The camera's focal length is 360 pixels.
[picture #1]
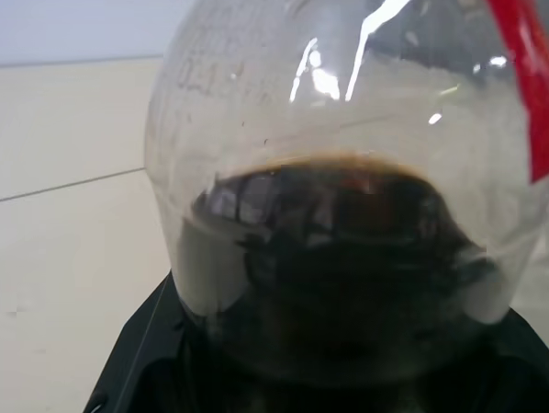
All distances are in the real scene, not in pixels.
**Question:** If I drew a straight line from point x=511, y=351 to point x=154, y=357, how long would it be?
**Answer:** 64 mm

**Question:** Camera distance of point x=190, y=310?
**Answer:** 71 mm

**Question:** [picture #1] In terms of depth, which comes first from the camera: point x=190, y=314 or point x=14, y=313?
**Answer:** point x=190, y=314

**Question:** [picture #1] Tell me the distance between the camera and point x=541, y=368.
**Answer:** 62 mm

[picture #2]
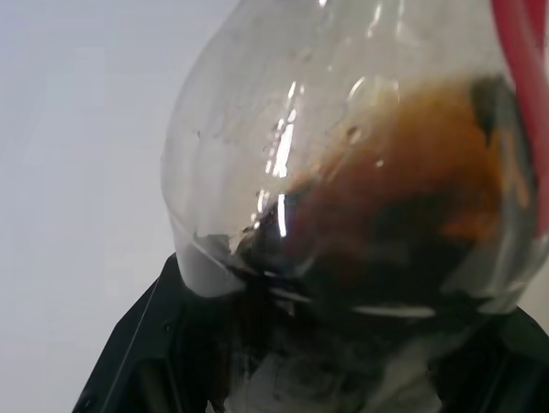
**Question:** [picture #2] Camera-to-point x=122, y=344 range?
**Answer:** 60 mm

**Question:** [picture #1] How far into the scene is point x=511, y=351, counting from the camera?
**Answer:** 65 mm

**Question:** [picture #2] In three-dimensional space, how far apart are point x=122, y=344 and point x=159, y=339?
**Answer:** 7 mm

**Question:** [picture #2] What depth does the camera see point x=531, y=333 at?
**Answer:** 61 mm

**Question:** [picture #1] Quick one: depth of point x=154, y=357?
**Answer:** 61 mm

